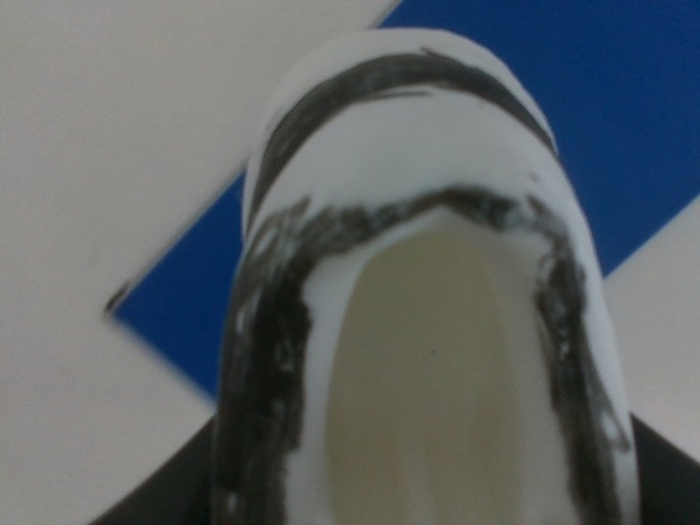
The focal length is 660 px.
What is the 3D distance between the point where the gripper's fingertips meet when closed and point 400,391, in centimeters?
0.8

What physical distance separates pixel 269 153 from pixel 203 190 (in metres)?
0.024

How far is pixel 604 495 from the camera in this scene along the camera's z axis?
0.091 meters

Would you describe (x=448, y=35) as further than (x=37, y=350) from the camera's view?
No

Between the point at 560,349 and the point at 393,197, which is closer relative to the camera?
the point at 393,197

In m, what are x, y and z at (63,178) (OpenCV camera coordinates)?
(-0.085, -0.025, 0.206)

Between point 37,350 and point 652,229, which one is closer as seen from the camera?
point 652,229

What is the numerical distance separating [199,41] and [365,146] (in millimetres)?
84

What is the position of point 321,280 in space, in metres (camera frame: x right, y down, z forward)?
(-0.004, 0.002, 0.088)

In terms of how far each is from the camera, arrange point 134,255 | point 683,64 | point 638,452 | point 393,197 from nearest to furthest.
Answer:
point 638,452, point 393,197, point 683,64, point 134,255

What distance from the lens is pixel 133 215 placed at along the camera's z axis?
0.680ft

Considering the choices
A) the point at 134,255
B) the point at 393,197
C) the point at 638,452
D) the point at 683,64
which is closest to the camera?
the point at 638,452

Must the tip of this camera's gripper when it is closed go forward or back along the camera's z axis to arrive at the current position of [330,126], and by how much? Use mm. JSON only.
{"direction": "forward", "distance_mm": 47}

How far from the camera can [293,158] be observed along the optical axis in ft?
0.587

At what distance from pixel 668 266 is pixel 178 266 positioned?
0.152 m

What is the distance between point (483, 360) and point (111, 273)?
139 mm

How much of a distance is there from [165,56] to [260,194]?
47 millimetres

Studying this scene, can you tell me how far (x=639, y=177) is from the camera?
0.194 m

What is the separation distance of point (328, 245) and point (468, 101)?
116 mm

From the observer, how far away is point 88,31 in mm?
196

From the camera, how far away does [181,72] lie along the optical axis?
0.644 feet

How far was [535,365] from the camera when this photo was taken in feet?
0.359

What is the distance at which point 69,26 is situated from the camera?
196 mm

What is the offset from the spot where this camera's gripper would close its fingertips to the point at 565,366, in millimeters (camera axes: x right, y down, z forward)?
(49, 1, 70)

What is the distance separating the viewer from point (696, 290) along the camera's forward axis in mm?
200

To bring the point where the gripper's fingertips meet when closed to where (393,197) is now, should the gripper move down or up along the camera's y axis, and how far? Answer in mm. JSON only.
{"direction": "up", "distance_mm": 40}

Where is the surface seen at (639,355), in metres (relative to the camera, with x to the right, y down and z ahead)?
(0.093, 0.030, 0.206)
